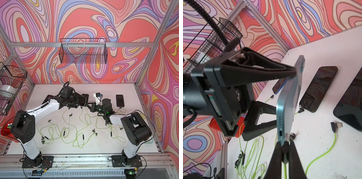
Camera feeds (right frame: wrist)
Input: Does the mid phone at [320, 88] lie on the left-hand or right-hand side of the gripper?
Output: Right
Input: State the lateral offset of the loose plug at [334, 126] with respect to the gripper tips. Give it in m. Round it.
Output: 0.10 meters to the right
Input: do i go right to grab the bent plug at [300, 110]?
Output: Yes
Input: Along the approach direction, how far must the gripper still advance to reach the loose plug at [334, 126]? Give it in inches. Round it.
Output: 4 inches
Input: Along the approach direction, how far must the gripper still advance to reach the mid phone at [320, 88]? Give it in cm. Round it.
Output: 21 centimeters
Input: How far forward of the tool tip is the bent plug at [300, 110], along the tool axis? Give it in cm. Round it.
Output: 19 centimeters
